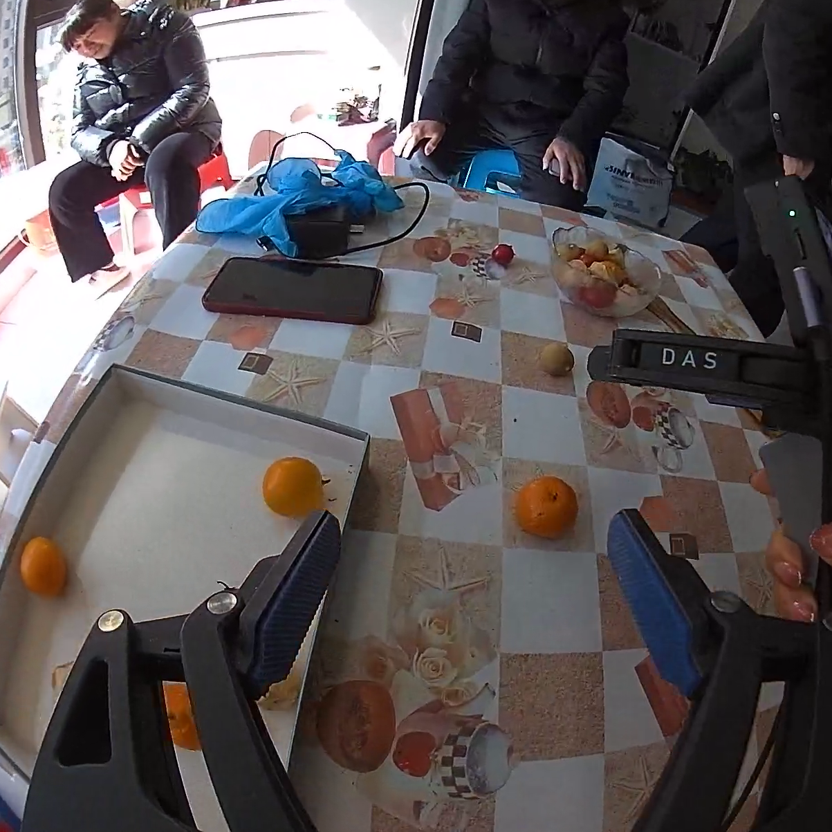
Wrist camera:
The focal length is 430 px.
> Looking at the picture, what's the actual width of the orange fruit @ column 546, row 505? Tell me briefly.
Probably around 1.5 in.
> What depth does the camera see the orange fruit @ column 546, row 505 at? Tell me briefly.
9.4 in, roughly.
